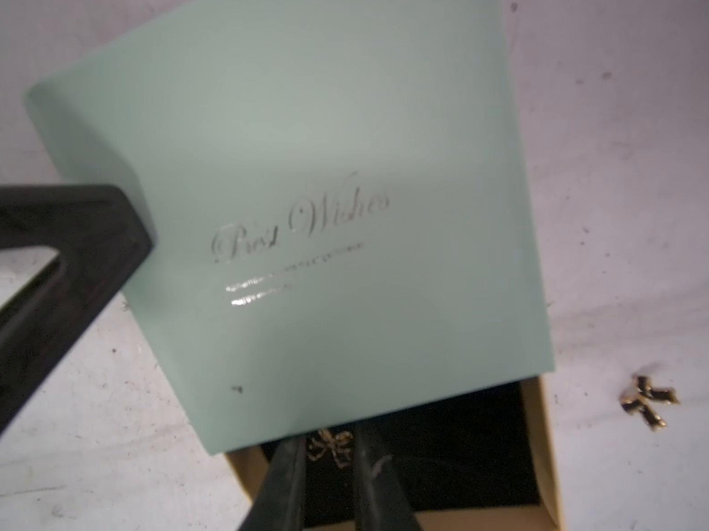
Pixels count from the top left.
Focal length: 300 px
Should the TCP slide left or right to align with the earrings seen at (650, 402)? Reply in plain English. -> Right!
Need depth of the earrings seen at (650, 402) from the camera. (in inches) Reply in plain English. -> About 4.3 in from the camera.
